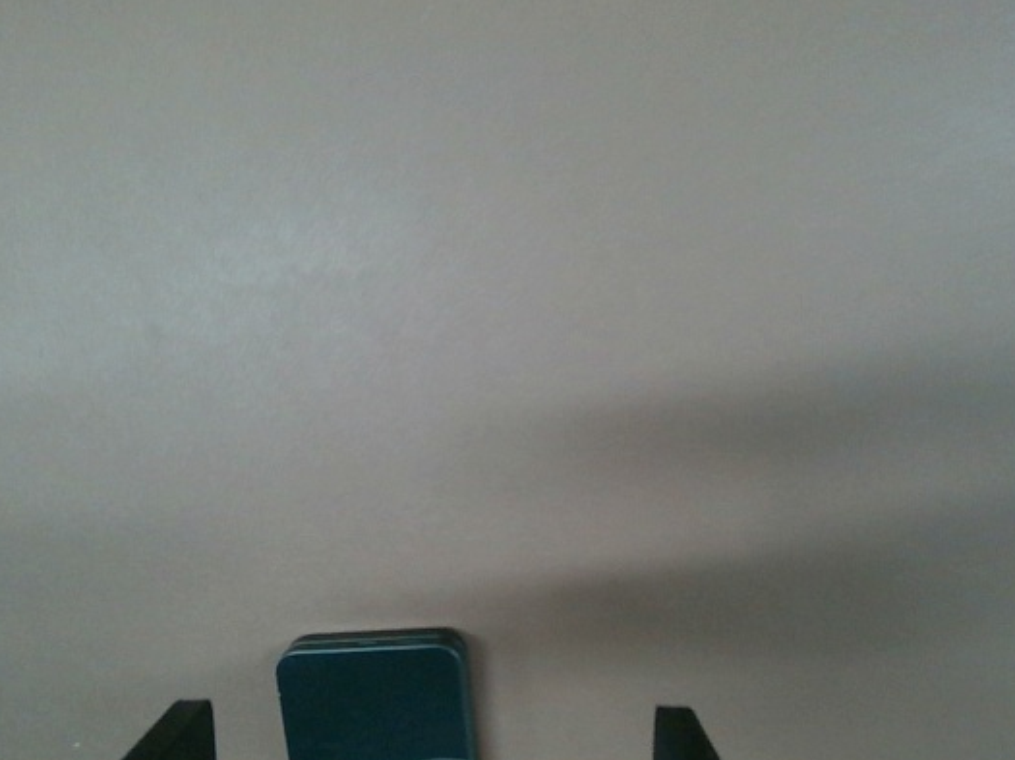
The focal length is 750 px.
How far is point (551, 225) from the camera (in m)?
0.263
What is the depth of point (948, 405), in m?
0.259
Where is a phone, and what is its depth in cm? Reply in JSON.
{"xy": [383, 741], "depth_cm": 28.2}
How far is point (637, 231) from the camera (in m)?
0.261
